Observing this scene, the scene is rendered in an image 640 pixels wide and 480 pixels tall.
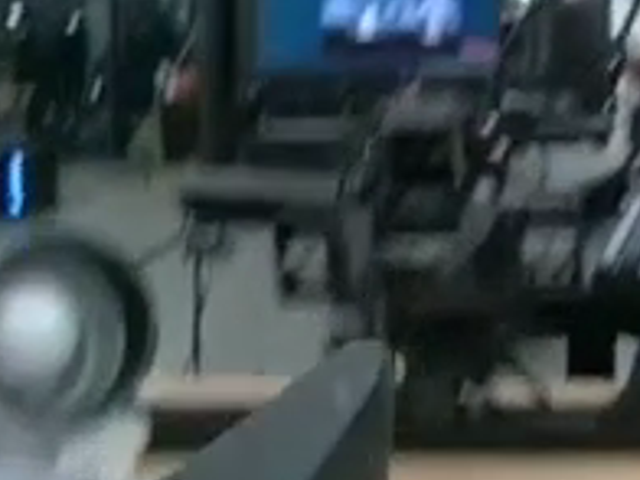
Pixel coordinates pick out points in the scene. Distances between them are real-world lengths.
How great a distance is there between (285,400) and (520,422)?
70.9 centimetres

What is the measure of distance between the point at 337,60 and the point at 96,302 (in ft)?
2.369

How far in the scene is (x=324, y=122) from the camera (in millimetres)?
1298

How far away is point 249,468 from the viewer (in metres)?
0.079

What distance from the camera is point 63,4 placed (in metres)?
5.701

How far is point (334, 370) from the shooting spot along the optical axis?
9.8cm

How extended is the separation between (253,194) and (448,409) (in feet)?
1.764

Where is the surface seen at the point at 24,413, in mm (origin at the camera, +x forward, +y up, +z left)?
(610, -93, 157)

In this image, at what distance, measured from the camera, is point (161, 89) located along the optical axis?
5776 millimetres

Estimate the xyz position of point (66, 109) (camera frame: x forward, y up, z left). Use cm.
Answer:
(577.7, 69.2, 129.6)

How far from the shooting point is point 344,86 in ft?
4.315

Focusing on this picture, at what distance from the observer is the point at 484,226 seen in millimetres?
622

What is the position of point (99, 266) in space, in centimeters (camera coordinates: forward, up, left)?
(65.3, -1.5, 12.7)

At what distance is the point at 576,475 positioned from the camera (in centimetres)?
72.4

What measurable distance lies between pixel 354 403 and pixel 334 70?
1.235m

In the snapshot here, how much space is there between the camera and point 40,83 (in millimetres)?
5750
